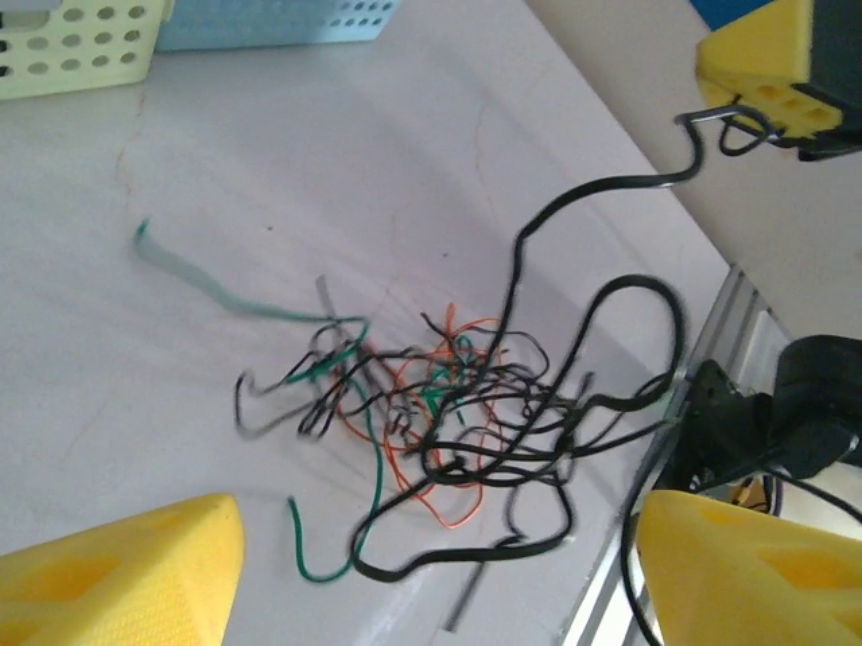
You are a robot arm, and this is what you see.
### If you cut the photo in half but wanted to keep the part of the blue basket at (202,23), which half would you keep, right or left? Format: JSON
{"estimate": "left"}

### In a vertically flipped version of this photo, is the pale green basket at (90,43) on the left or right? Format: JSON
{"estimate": "left"}

